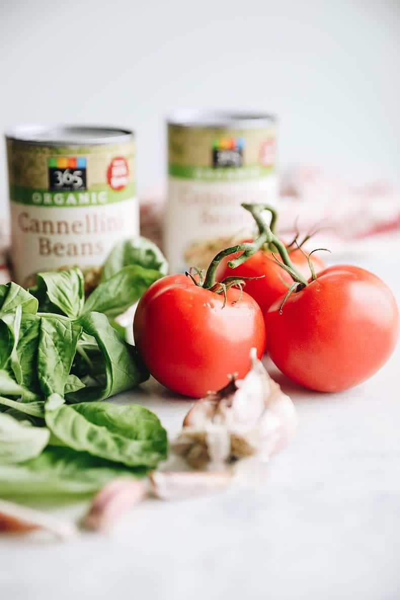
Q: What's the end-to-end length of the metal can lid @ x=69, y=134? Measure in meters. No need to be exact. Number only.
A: 0.08
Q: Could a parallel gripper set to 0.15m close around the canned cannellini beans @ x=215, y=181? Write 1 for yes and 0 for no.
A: 1
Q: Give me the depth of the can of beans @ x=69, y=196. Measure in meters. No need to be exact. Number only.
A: 0.70
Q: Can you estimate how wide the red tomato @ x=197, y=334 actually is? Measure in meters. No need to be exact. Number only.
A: 0.06
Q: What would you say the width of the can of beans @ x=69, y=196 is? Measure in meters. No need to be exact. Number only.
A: 0.08
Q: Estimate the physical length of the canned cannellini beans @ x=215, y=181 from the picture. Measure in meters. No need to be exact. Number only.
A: 0.11
